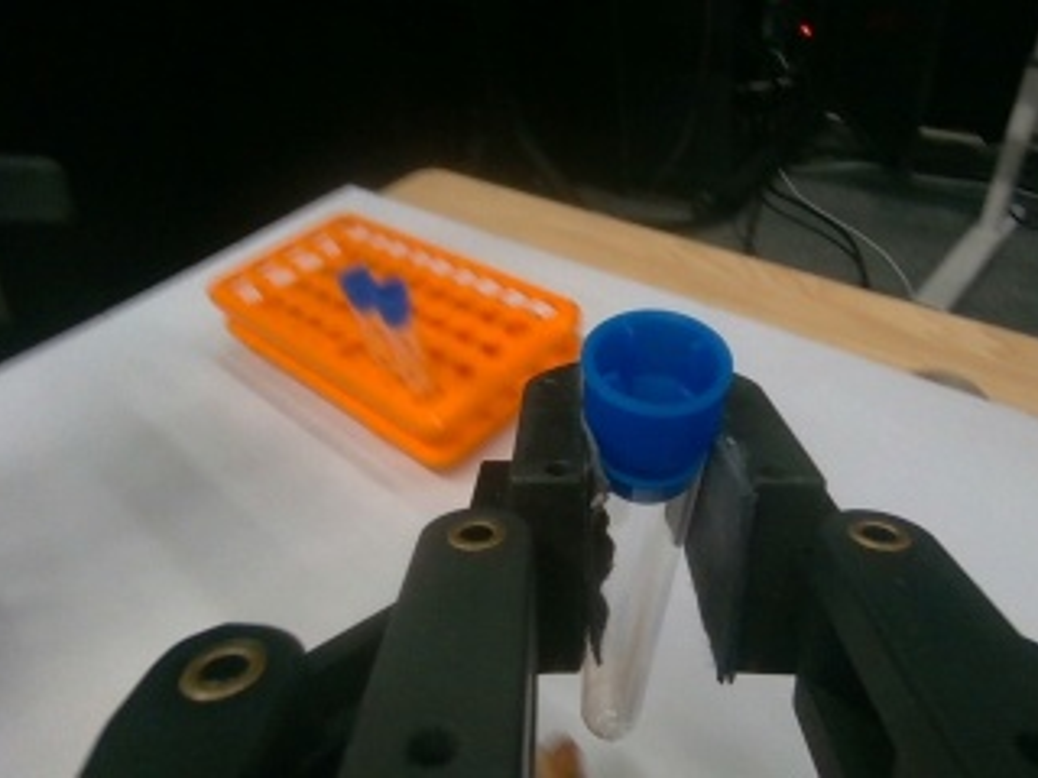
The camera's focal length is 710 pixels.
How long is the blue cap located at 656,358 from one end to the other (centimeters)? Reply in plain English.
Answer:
close to 2.3 cm
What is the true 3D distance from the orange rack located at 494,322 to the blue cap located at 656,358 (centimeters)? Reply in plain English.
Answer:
The distance is about 32.9 cm.
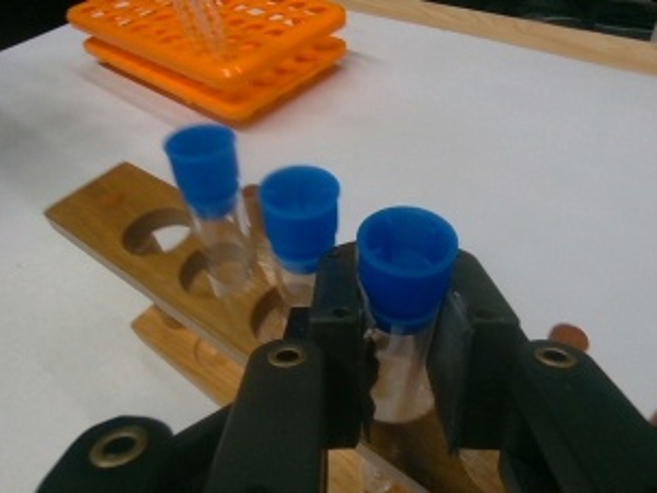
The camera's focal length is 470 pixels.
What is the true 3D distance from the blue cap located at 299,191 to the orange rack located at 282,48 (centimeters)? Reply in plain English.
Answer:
The distance is about 28.3 cm.
